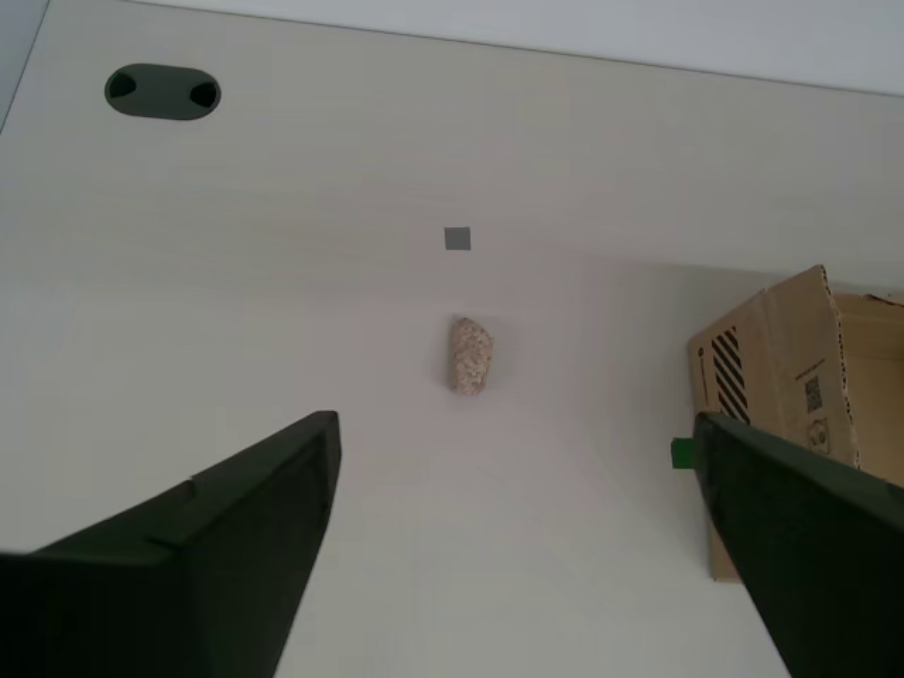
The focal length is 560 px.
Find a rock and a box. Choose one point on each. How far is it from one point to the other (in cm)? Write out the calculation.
Rock: pixel (472, 342), depth ≈ 42.3 cm
Box: pixel (801, 363), depth ≈ 33.3 cm
Difference across the image ≈ 19.9 cm
Depth difference = 42.3 − 33.3 = 9.0 cm
Straight-line distance = √(difference across the image² + depth difference²) = √(19.9² + 9.0²) = 21.8 cm
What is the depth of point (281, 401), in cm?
42.3
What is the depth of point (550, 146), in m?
0.530
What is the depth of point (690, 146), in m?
0.550
